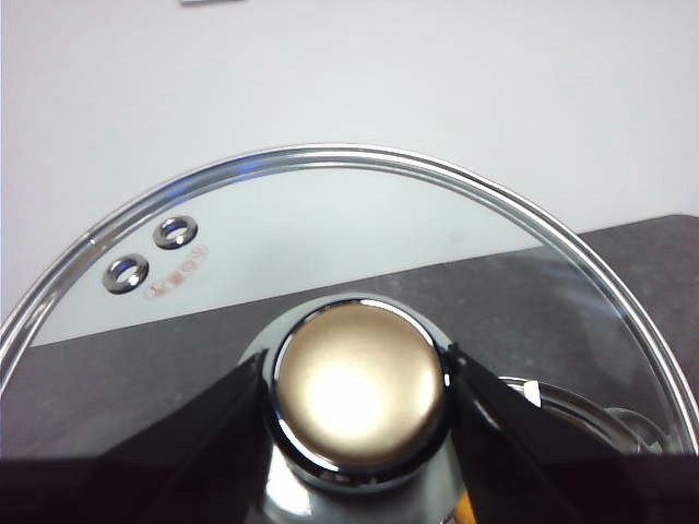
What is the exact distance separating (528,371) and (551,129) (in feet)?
1.485

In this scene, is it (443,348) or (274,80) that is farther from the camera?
(274,80)

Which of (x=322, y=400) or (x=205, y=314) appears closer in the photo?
(x=322, y=400)

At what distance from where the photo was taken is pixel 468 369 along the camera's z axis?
11.2cm

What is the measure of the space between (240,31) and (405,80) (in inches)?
10.85

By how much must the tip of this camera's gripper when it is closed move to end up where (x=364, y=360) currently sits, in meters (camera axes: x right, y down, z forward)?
(0.001, -0.006, -0.027)

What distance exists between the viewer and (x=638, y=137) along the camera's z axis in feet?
2.993

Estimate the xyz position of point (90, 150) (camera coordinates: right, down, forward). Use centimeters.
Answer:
(-40.4, -17.0, 75.4)

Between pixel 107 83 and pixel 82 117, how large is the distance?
2.52 inches

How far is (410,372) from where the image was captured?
105 mm

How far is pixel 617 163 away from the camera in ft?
3.041

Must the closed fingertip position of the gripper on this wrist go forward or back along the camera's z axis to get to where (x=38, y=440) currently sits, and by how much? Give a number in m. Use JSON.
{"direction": "forward", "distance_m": 0.498}

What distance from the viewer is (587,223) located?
96.8 centimetres

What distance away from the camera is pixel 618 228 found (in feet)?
3.194

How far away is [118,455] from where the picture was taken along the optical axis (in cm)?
6.5

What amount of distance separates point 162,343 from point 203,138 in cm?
32.8

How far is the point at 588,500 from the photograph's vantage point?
6.5 cm

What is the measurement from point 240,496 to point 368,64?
0.811 m

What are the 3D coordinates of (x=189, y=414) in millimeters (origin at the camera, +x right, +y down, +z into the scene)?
(-32, 29, 95)

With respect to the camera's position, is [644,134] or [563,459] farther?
[644,134]

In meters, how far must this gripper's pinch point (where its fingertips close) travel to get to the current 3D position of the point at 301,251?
0.723

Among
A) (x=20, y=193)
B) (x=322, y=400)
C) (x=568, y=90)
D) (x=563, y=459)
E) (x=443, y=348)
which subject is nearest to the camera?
(x=563, y=459)

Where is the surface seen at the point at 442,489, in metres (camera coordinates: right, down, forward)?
(0.020, 0.053, 0.117)

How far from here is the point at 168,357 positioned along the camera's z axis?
749 millimetres

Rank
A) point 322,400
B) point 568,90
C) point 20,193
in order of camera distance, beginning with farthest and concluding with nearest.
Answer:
point 568,90 → point 20,193 → point 322,400

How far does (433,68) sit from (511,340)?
0.463 metres

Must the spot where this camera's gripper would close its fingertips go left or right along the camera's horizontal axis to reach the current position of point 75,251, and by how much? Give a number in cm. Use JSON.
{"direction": "left", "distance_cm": 12.6}
